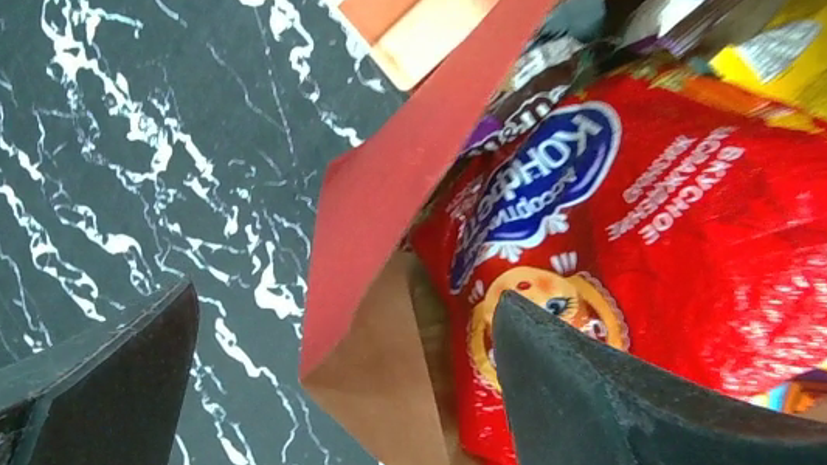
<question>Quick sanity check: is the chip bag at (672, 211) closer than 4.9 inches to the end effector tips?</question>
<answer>nope</answer>
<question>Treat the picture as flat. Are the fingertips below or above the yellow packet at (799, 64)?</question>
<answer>below</answer>
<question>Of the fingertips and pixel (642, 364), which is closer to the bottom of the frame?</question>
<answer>pixel (642, 364)</answer>
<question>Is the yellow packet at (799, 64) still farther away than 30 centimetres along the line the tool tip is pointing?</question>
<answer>nope</answer>
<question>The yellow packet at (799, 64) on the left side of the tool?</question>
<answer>nope</answer>
